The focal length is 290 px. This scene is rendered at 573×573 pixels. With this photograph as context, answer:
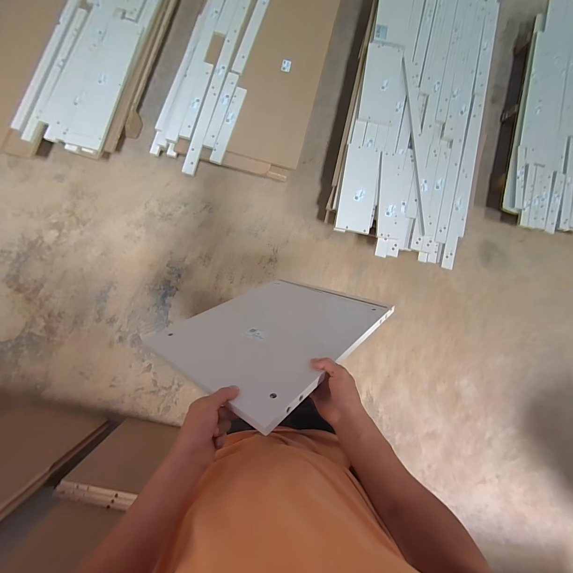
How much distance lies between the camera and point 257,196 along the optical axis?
4.873ft

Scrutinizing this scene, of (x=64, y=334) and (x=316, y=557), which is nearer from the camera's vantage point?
(x=316, y=557)

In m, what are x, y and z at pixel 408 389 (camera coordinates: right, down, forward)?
(0.610, 0.512, 1.436)

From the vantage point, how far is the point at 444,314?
1.49 meters

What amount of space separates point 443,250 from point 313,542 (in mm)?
1311

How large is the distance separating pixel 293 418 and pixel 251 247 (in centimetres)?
103.3

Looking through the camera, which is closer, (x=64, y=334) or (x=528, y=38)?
(x=64, y=334)

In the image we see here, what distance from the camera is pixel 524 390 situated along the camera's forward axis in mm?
1463

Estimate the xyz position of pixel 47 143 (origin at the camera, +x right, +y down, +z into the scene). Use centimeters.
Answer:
(-112.3, -67.2, 135.6)

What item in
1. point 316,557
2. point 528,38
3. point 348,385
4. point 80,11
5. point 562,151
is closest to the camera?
point 316,557

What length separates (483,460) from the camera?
1.40m

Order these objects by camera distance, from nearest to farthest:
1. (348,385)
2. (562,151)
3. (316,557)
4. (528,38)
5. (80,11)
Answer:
(316,557) → (348,385) → (80,11) → (562,151) → (528,38)

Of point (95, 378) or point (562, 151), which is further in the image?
point (562, 151)

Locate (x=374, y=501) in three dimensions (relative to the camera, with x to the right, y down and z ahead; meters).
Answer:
(0.127, 0.312, 0.419)

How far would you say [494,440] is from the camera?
4.643 ft

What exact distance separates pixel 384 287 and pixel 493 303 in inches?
24.18

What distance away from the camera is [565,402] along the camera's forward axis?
1457 millimetres

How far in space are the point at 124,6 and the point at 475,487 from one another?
2790 mm

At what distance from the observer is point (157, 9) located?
1359mm

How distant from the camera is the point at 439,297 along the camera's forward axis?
150.7cm

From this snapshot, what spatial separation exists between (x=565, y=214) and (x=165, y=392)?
2246mm

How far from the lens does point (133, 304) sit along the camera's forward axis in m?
1.40

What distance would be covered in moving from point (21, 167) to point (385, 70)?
6.014ft
